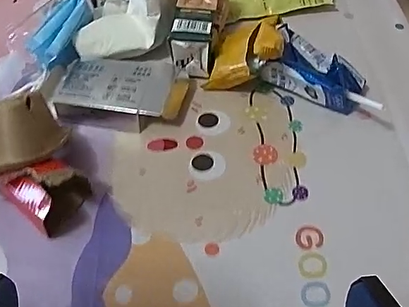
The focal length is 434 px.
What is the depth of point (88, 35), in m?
0.447
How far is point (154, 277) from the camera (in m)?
0.320
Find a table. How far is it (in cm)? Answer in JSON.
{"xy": [374, 189], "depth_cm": 35.0}
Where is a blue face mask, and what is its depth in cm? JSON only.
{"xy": [56, 27], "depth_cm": 44.6}
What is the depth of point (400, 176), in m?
0.355
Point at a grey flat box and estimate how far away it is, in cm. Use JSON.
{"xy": [116, 91], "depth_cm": 40.9}
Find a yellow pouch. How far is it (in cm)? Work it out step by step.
Location: (243, 45)
Edge pixels: (213, 64), (284, 38)
Span in pixels = √((284 − 213)² + (64 − 38)²) = 76 px
True span ≈ 7.4 cm
Distance = focal length × true span ÷ span in pixels = 434 × 7.4 ÷ 76 = 42.3 cm
